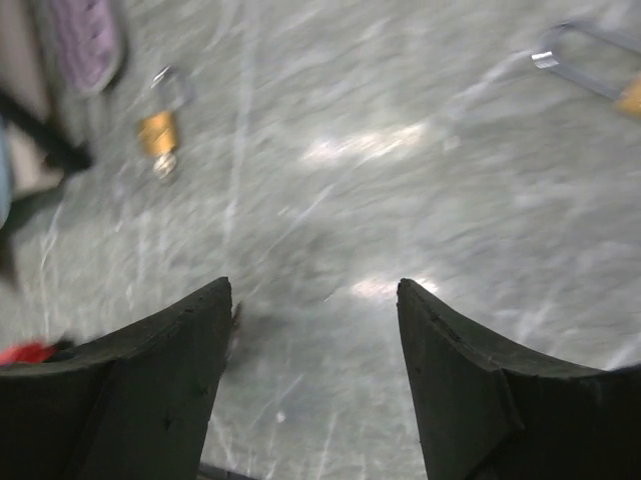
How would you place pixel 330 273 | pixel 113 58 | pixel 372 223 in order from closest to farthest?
1. pixel 372 223
2. pixel 330 273
3. pixel 113 58

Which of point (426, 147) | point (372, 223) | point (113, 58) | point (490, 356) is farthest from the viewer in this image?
point (113, 58)

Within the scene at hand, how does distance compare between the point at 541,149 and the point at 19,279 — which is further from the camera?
the point at 19,279

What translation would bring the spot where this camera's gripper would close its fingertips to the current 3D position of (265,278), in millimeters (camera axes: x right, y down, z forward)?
(-45, 14, 169)

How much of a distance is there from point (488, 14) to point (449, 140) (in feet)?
0.22

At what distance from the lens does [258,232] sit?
31.2cm

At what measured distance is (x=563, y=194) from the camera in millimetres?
210

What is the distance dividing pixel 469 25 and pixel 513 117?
0.06 meters

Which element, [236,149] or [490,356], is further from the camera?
[236,149]

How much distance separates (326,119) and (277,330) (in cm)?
17.1

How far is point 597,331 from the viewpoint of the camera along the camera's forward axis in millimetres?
215

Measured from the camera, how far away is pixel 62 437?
0.192 feet

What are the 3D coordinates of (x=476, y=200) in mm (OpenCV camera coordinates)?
(87, -22, 232)

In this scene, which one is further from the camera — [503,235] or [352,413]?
[352,413]

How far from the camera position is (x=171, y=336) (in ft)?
0.30

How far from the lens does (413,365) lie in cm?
12.1

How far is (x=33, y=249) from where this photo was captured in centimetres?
48.4

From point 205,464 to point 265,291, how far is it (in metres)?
0.23

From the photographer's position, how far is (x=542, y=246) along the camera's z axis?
0.22 m

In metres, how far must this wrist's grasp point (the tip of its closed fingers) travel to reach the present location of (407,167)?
0.13

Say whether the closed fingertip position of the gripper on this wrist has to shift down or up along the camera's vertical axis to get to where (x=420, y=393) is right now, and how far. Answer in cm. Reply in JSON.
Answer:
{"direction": "down", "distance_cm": 2.6}

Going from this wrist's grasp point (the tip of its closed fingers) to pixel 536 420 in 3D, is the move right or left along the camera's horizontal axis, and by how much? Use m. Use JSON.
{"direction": "right", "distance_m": 0.033}

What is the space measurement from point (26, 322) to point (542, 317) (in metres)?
0.62

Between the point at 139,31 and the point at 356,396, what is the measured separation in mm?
348

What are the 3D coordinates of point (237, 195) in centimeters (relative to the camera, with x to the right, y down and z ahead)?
(-7.2, -3.4, 31.5)

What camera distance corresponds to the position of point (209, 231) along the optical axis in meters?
0.34

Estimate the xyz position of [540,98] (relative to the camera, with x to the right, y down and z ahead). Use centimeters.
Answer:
(11.3, -7.4, 20.7)
